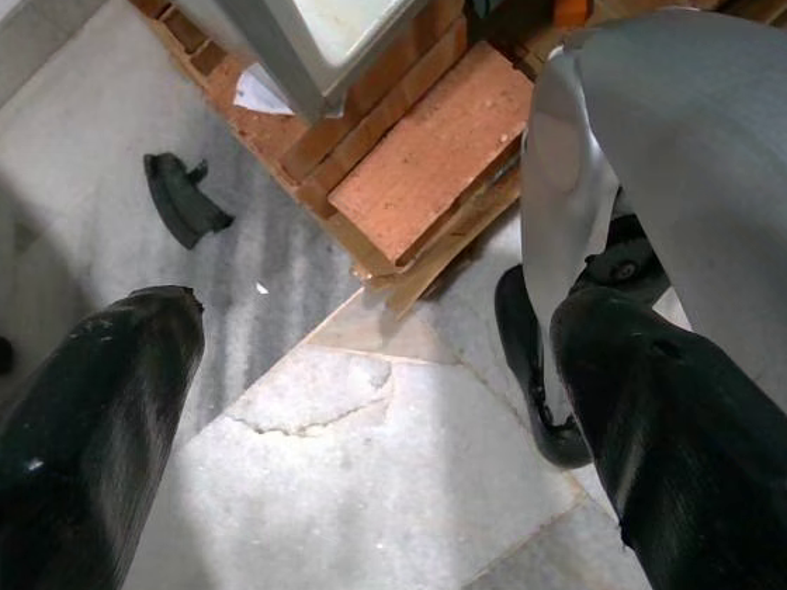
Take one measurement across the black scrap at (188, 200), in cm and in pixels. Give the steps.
Real size ~ 11.4 cm
Endpoints: (165, 153), (206, 234)
Size in pixels = sqrt((206 - 165)**2 + (234 - 153)**2) = 91 px
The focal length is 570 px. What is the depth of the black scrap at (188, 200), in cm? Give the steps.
Distance = focal length * real size / size in pixels = 570 * 11.4 / 91 = 71.4 cm
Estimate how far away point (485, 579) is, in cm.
55.7
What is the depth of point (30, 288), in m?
0.720
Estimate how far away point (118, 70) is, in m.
0.709
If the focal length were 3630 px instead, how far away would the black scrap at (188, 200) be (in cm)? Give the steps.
Distance = focal length * real size / size in pixels = 3630 * 11.4 / 91 = 454.7 cm
